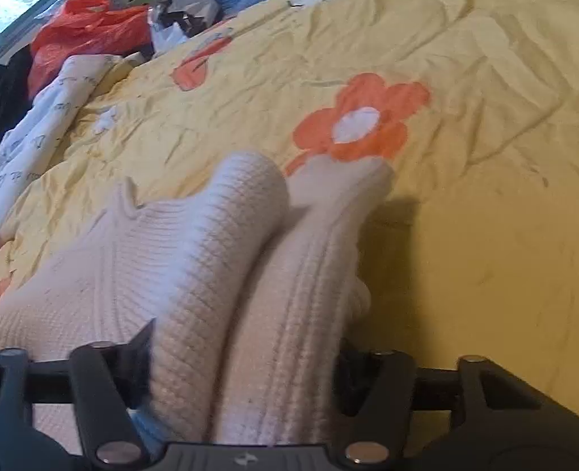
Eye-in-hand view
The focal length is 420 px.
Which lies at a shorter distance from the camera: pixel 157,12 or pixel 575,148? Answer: pixel 575,148
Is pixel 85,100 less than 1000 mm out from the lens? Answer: Yes.
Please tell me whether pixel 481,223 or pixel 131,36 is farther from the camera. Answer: pixel 131,36
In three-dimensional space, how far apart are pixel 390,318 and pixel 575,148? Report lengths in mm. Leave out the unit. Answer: 117
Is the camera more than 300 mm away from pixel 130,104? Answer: Yes.
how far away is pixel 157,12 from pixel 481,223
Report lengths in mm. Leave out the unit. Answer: 756
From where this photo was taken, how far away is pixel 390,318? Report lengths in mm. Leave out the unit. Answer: 165
